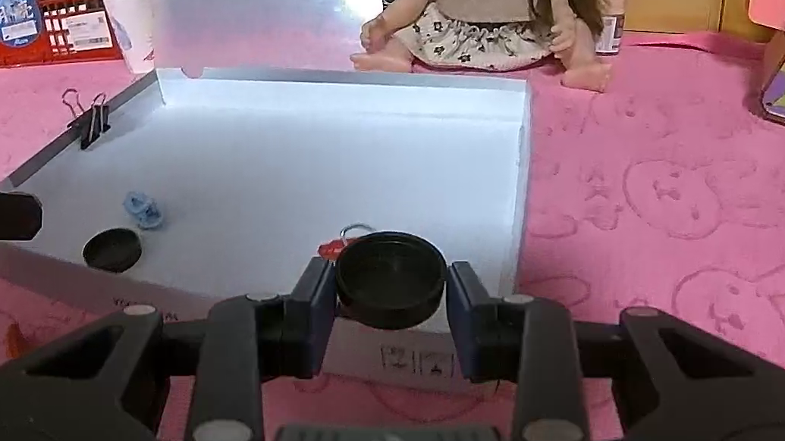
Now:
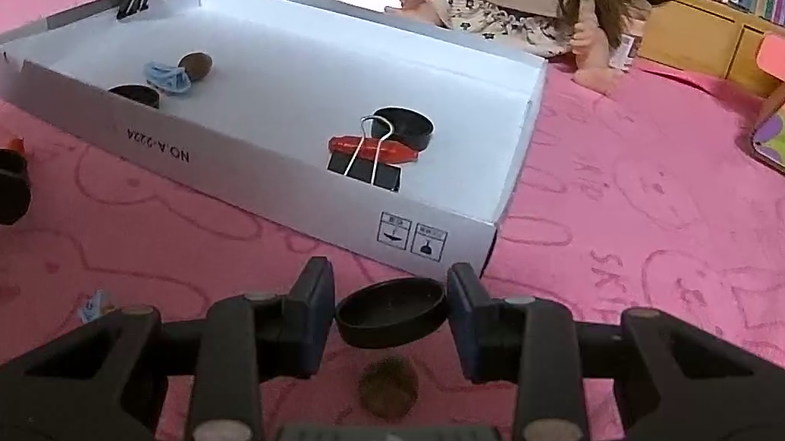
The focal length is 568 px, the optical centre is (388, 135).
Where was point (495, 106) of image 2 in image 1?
[486, 144]
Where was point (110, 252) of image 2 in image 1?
hidden
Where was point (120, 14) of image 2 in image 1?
[83, 144]
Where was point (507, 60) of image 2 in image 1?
[489, 90]
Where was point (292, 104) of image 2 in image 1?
[275, 208]
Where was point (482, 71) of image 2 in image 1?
[466, 107]
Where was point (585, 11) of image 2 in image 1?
[558, 7]
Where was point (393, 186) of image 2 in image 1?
hidden
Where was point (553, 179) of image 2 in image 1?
[562, 220]
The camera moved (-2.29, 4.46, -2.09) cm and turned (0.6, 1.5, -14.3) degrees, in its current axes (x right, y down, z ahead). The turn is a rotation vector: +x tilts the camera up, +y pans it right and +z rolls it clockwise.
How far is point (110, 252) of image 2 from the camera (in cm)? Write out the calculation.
Match in image 1: hidden, so can't triangulate
Estimated depth ≈ 20.2 cm
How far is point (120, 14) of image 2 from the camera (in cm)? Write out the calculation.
Match in image 1: (83, 144)
Lens distortion: too large to triangulate
Estimated depth ≈ 38.0 cm
